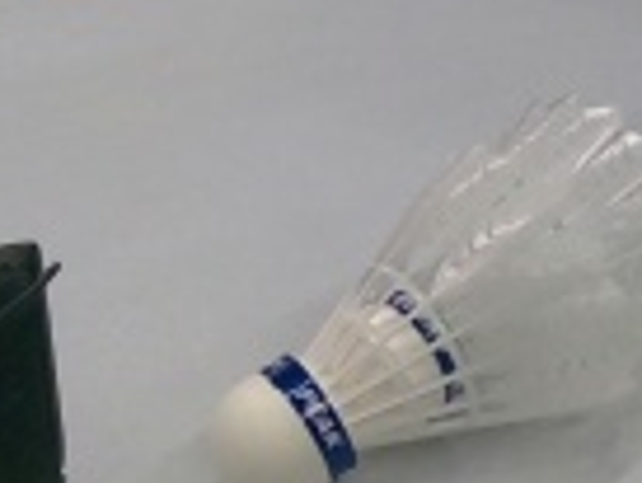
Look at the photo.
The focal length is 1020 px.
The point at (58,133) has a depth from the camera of 0.359 meters.
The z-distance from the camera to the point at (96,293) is 0.274 meters.
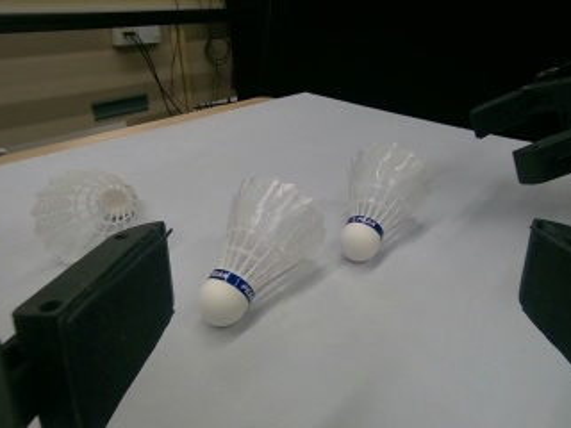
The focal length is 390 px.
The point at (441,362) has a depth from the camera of 0.187 meters.
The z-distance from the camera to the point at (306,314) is 0.218 meters.
